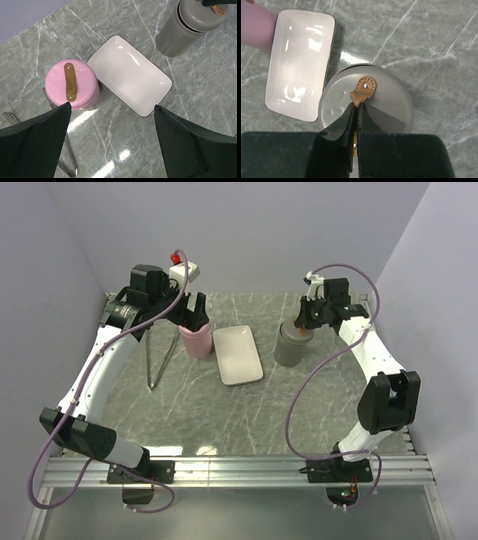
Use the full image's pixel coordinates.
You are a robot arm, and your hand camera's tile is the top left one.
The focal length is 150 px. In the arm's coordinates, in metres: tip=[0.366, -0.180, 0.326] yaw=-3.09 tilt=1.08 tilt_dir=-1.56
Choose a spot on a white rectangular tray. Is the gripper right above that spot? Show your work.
White rectangular tray: pixel (130, 77)
Going straight down, the gripper lands at: (109, 115)
Gap right in the image ≈ 0.061 m
Gap up in the image ≈ 0.116 m
Image right, in the arm's axes = (cos(yaw), sin(yaw)) = (cos(-3.09), sin(-3.09)) = (-0.999, -0.052)
Image up, in the arm's axes = (-sin(yaw), cos(yaw)) = (0.052, -0.999)
Move = gap right × image right + gap up × image up = 0.061 × (-0.999, -0.052) + 0.116 × (0.052, -0.999) = (-0.055, -0.119) m
New position = tip + move = (0.366, -0.180) + (-0.055, -0.119) = (0.311, -0.299) m
Distance to move = √((-0.055)² + (-0.119)²) = 0.131 m
Lined up (within 0.02 m)? 0.131 ≥ 0.02, so no
